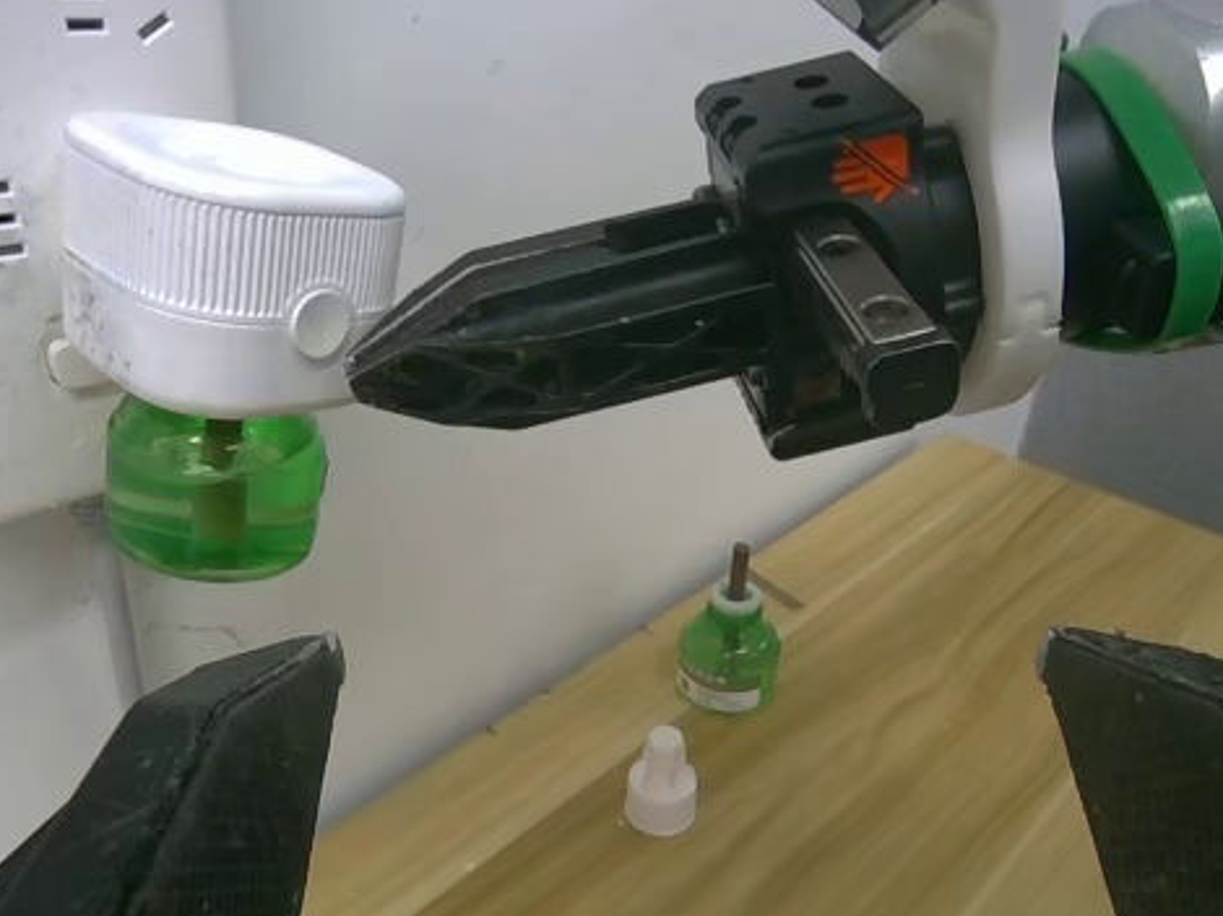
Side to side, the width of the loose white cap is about 1.1 inches.
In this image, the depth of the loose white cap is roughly 16.5 inches.
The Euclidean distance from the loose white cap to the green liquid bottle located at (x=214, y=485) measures 10.1 inches.
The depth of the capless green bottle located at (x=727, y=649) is 18.4 inches.
